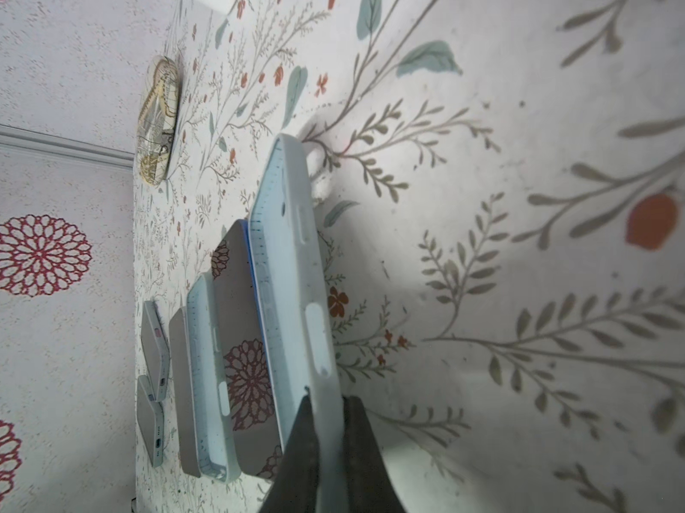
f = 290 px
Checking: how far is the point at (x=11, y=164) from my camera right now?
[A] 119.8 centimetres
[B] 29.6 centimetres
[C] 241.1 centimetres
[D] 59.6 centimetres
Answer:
[D] 59.6 centimetres
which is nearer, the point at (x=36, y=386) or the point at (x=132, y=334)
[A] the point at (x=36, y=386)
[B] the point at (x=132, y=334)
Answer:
[A] the point at (x=36, y=386)
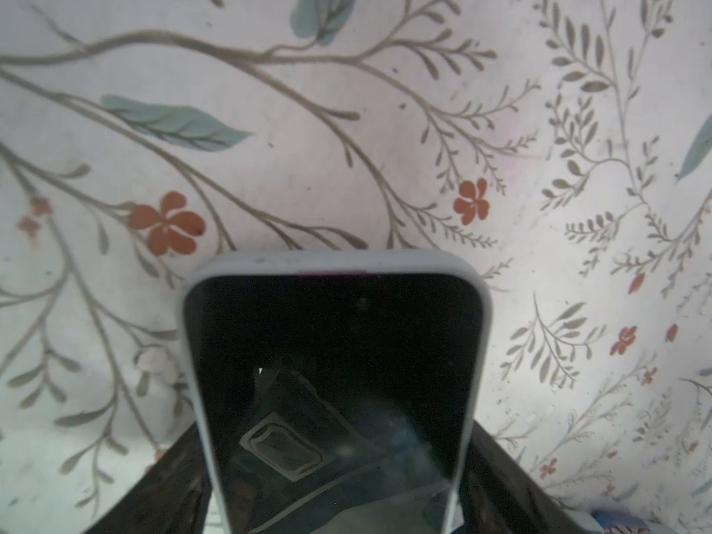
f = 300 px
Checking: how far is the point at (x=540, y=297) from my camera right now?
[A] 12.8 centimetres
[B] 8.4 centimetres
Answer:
[A] 12.8 centimetres
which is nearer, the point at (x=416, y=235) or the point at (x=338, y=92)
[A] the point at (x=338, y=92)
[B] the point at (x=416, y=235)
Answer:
[A] the point at (x=338, y=92)
